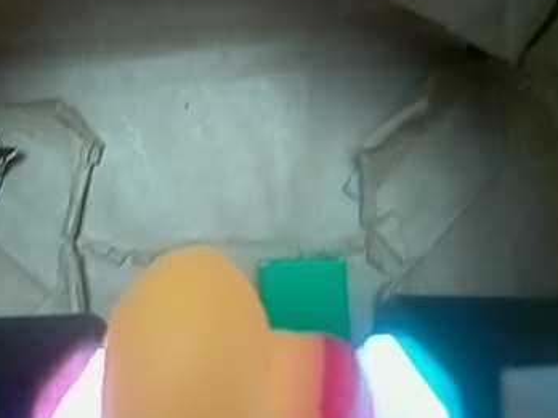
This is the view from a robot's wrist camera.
Operator: What distance is the spot at (8, 76) from the camera at?
Robot: about 18.1 centimetres
Operator: The spot at (8, 76) and the spot at (84, 127): distance?
Robot: about 3.5 centimetres
Operator: What's the depth to the spot at (513, 181)?
Robot: about 19.2 centimetres
Operator: Estimate how far the spot at (50, 306) lies from the spot at (513, 181) in the physical scene.
Robot: about 17.0 centimetres
Operator: Please report the distance between the lens and the spot at (50, 306).
Robot: about 18.4 centimetres
Operator: What is the distance between the camera and the spot at (278, 66)?
Robot: about 19.1 centimetres
Operator: how far the spot at (313, 210) from the spot at (392, 42)
Robot: about 6.8 centimetres
Operator: In this image, is the spot at (313, 210) over 10 centimetres away from the camera?
Robot: yes
